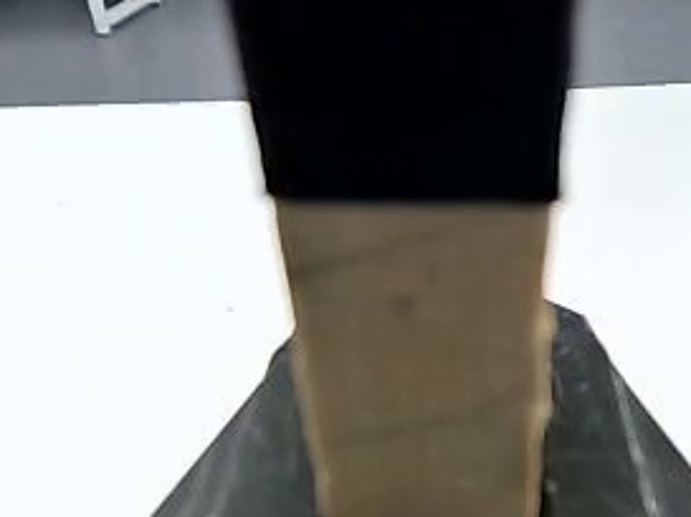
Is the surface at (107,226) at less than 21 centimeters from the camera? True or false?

False.

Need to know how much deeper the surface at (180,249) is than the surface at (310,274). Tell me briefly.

Something like 28.6 centimeters.

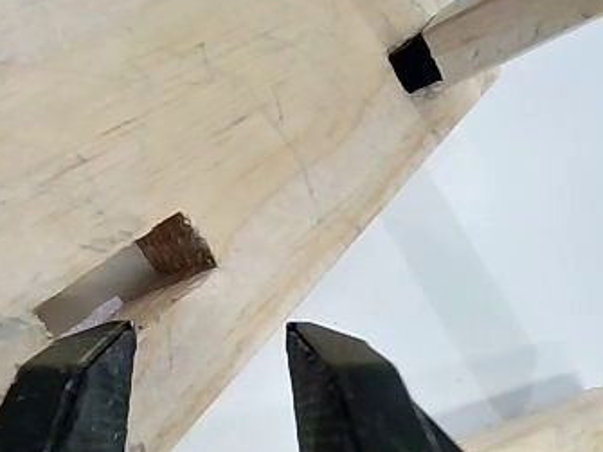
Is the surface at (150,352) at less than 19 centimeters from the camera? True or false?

True.

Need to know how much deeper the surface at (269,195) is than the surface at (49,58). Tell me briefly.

Something like 2.5 centimeters.

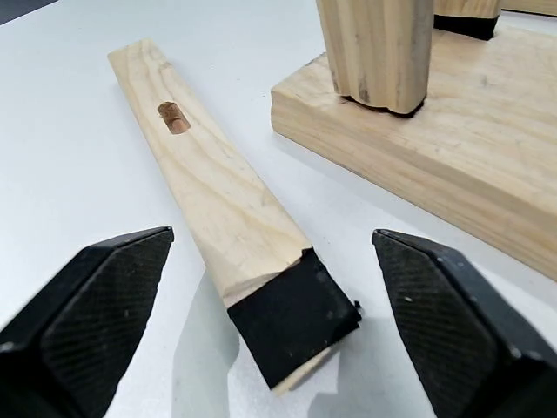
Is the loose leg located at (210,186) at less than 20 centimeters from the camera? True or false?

True.

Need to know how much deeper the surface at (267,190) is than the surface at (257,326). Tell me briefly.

Something like 2.4 centimeters.

